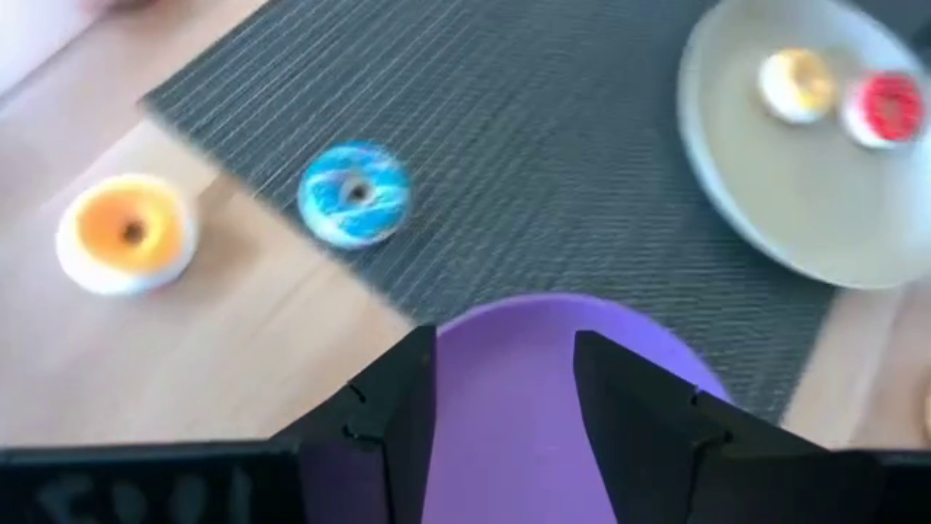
Out of the cream donut at pixel column 796, row 82 and the blue donut at pixel column 354, row 191, the one positioned closer to the gripper's fingertips is the blue donut.
The vertical direction in the picture that takes the cream donut at pixel column 796, row 82 to the small orange-iced donut at pixel column 127, row 227 is down.
Relative to the small orange-iced donut at pixel column 127, row 227, the cream donut at pixel column 796, row 82 in camera depth is farther.
Side of the gripper the small orange-iced donut at pixel column 127, row 227 is on (as seen in the image): left
